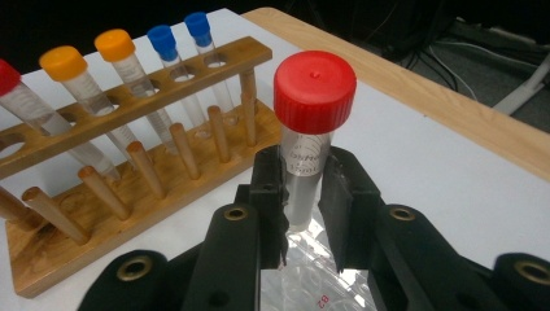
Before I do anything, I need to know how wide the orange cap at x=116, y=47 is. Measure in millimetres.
20
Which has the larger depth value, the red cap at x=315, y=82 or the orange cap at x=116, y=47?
orange cap
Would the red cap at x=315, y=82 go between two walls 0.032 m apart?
Yes
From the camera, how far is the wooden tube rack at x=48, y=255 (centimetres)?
19.6
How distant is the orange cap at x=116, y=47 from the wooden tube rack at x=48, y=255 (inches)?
6.0
